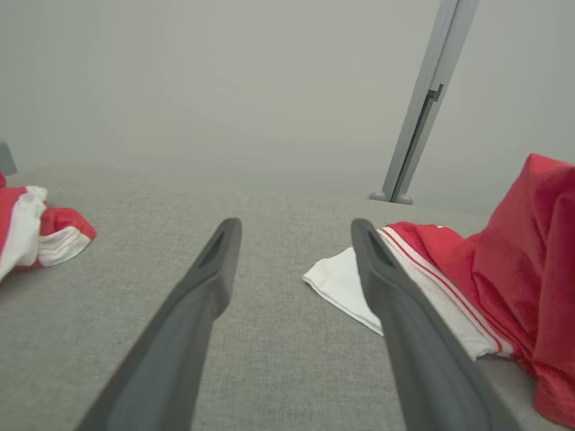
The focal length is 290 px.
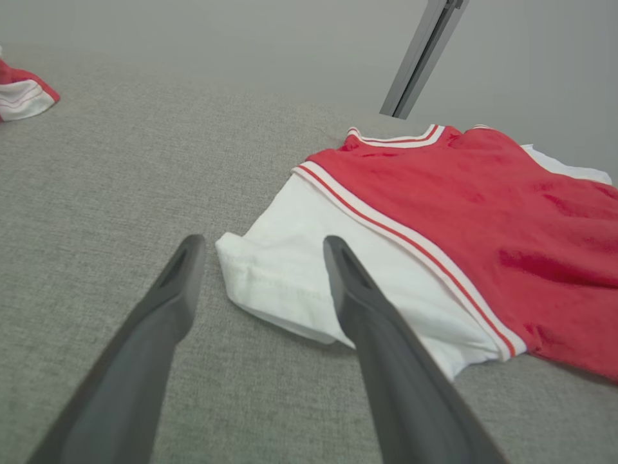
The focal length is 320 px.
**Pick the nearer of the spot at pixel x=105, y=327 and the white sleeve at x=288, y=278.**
spot at pixel x=105, y=327

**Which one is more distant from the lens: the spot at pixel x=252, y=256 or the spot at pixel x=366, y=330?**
spot at pixel x=252, y=256

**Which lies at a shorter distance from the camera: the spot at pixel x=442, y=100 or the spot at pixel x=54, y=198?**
spot at pixel x=54, y=198

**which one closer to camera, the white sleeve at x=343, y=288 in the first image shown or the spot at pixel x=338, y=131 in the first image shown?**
white sleeve at x=343, y=288 in the first image shown

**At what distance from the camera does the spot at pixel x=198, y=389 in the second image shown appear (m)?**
0.124

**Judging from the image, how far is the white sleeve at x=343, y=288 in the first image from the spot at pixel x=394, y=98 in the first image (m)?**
0.508

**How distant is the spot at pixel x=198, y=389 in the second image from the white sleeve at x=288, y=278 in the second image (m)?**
0.063

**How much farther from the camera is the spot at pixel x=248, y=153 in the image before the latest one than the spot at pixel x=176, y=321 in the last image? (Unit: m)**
0.630

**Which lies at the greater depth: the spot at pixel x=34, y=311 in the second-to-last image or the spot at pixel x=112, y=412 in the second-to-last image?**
spot at pixel x=34, y=311 in the second-to-last image

